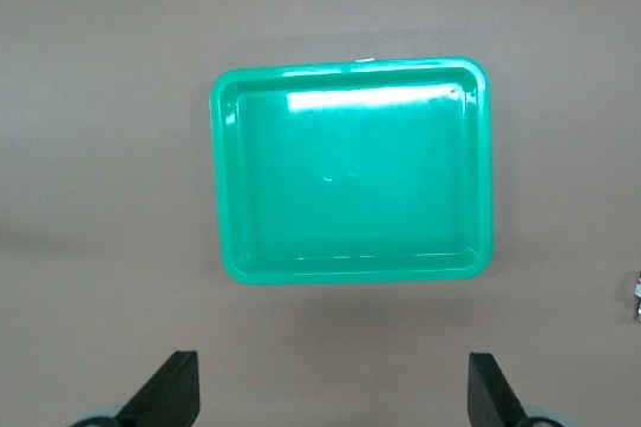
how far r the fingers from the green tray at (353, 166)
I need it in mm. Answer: roughly 421 mm
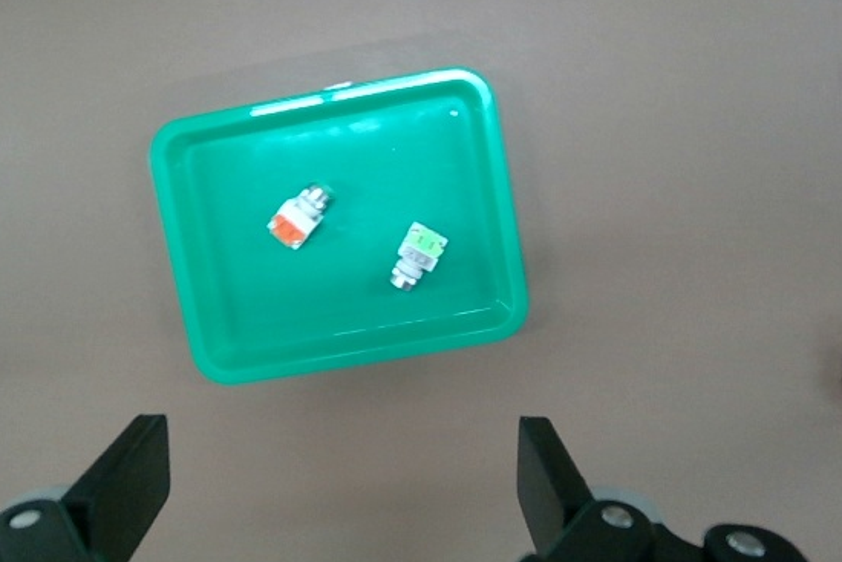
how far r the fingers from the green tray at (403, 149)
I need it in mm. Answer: roughly 439 mm
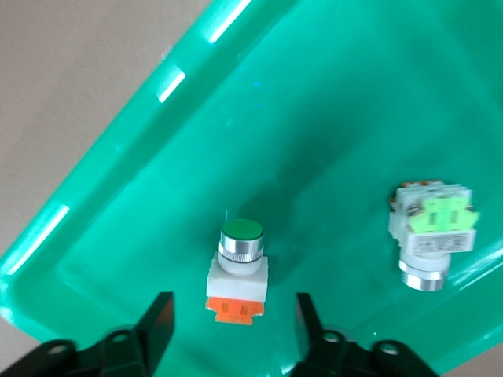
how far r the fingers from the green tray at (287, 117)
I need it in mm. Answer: roughly 110 mm
